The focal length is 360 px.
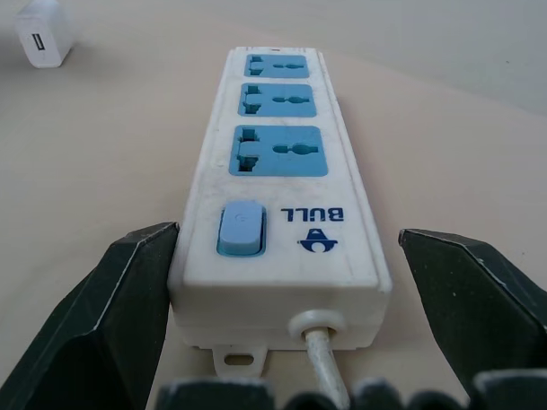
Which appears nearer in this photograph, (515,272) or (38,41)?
(515,272)

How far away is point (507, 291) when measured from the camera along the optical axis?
64mm

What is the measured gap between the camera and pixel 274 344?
0.100m

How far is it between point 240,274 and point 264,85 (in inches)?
4.09

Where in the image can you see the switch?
[242,228]

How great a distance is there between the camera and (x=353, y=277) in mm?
85

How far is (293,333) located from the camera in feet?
0.300

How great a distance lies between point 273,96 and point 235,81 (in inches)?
0.92

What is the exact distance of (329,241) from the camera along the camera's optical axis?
9.3cm

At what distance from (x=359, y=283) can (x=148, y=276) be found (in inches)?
1.89

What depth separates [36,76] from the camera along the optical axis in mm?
247

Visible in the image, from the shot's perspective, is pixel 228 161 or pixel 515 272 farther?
pixel 228 161

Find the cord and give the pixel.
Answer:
(328, 370)

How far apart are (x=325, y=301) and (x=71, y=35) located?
0.301m

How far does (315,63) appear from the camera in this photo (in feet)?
0.605

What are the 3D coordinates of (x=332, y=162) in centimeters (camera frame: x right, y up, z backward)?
(2.0, 1.4, -11.9)

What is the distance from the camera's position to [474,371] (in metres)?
0.071

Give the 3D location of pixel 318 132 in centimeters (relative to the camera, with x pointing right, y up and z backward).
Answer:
(1.7, 2.7, -13.4)

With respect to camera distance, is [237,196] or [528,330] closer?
[528,330]
